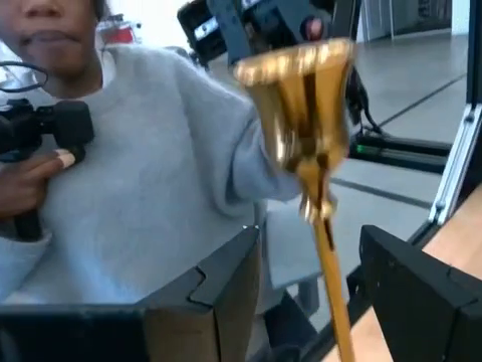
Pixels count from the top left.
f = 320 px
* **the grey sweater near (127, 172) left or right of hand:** left
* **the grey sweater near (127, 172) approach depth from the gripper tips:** 0.268 meters
